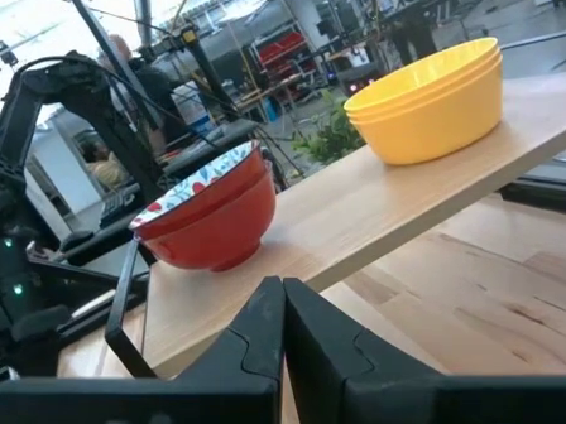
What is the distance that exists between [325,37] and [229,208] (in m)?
3.852

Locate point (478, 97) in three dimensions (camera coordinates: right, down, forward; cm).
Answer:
(13.6, -8.0, 30.2)

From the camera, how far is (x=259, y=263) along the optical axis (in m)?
0.301

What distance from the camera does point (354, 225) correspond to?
28.9 centimetres

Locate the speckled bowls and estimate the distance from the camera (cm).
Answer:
[209,218], 26.3 cm

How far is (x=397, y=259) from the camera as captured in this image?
0.506 metres

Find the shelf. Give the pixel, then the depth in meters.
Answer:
(442, 207), 0.264 meters

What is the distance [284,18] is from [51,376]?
3744 millimetres

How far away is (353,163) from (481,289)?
16.8cm

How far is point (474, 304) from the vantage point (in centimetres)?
38.4

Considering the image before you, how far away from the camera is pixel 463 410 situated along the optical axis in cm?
3.7

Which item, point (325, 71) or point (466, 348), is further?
point (325, 71)

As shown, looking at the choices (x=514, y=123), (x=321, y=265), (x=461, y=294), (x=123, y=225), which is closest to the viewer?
(x=321, y=265)

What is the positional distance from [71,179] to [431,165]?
3.647 m

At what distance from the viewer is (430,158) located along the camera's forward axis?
0.325m

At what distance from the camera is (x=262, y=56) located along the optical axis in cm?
374.4

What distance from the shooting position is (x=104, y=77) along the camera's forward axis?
25.09 inches

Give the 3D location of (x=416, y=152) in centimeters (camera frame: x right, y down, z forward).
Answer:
(10.0, -4.5, 32.2)

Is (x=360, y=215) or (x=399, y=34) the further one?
(x=399, y=34)

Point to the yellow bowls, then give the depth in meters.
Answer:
(430, 104), 0.296 meters
